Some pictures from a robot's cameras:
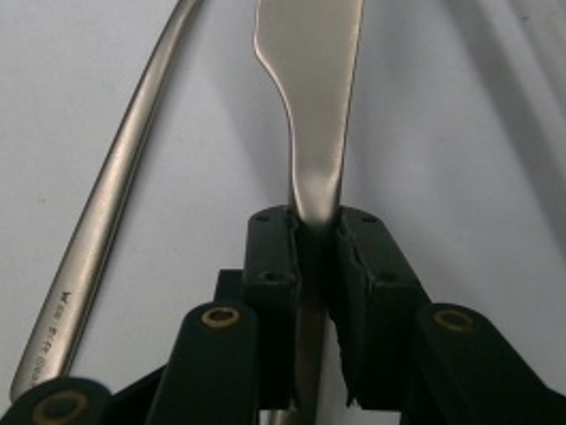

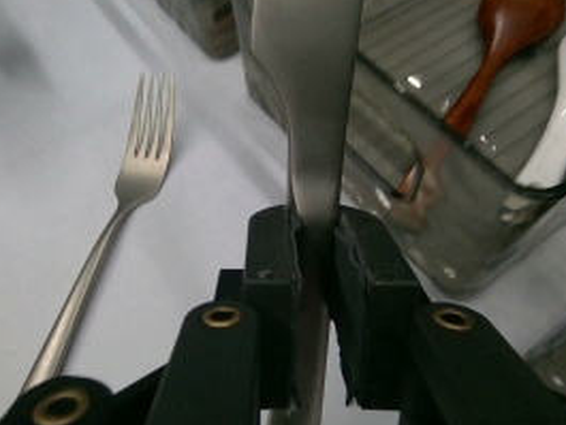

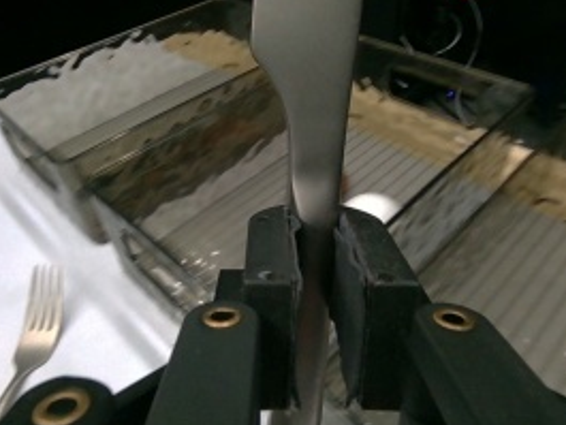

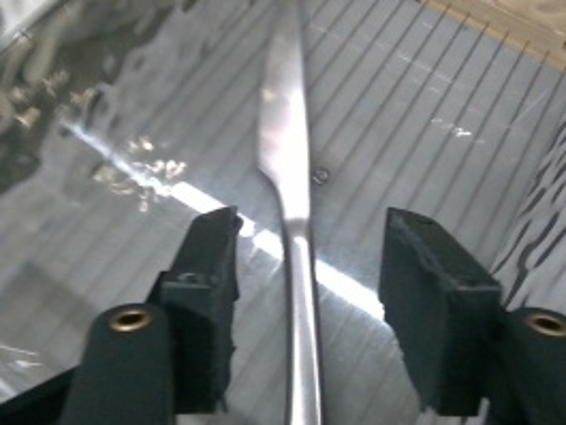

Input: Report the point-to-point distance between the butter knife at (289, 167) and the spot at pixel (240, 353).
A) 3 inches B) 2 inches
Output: A
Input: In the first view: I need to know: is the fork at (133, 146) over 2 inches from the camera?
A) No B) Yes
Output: B
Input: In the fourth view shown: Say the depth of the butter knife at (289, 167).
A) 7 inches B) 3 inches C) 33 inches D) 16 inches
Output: A
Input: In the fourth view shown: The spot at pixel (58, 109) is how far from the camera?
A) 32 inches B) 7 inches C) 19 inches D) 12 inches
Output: B
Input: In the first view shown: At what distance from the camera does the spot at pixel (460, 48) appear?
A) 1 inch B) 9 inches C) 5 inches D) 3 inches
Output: C
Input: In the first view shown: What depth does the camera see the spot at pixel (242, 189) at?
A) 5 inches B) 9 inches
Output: A
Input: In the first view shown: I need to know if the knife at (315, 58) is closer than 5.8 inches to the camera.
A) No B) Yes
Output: B
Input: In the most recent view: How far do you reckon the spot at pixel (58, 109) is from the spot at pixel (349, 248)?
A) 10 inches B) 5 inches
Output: B
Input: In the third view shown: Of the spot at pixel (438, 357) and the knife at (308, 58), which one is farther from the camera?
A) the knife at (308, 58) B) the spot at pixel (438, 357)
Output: A
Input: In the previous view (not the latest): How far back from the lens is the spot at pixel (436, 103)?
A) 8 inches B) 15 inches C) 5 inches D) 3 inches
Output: B
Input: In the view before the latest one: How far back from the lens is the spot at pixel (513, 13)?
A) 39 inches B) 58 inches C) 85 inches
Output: B
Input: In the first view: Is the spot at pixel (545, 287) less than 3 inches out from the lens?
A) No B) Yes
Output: A
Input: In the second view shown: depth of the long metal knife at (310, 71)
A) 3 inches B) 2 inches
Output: A
